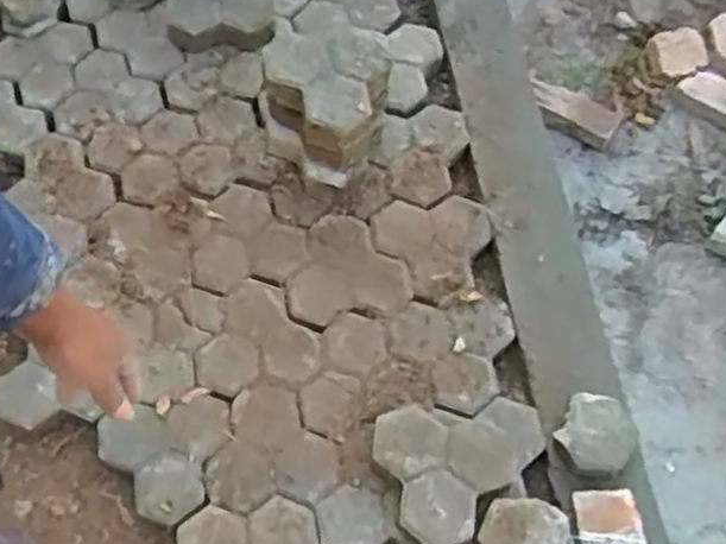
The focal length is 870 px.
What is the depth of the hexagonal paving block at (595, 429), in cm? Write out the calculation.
Endpoints: (552, 434), (638, 434)
Actual span ≈ 12.3 cm
Apparent span = 638 - 552 = 86 px
Distance from the camera = focal length * actual span / apparent span = 870 * 12.3 / 86 = 124.4 cm
